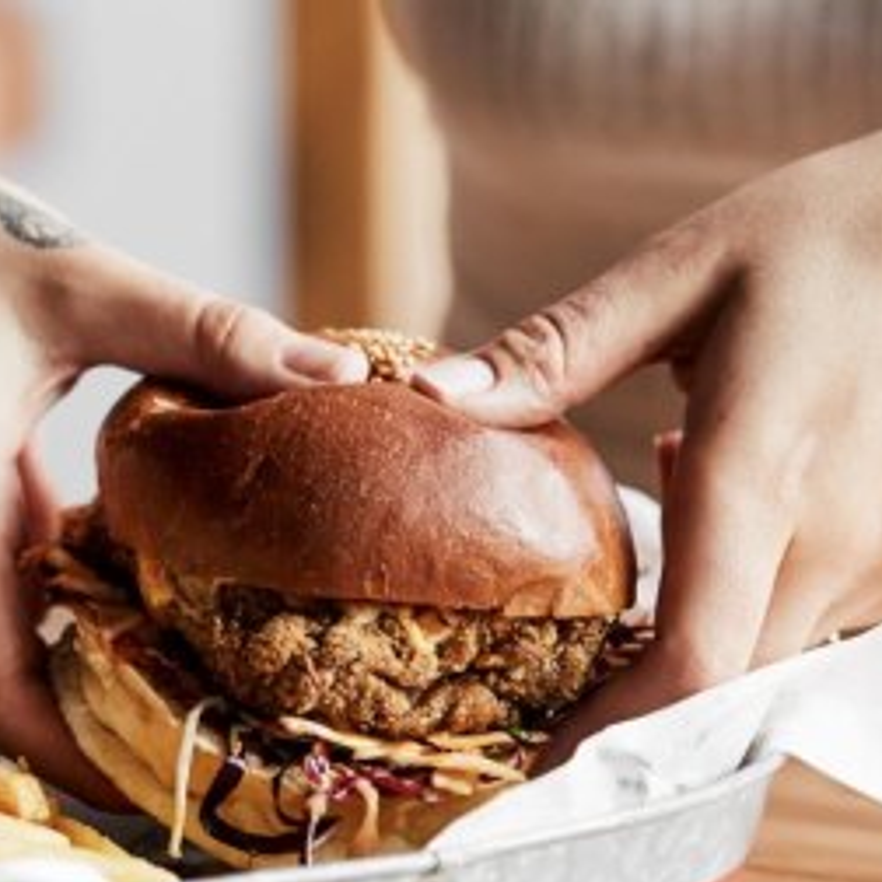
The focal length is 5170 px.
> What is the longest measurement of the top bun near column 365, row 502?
10.9 centimeters
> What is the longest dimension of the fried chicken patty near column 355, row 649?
10.9 centimeters
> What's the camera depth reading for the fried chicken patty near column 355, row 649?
104.0 centimeters
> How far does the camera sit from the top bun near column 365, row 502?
103.2 centimeters
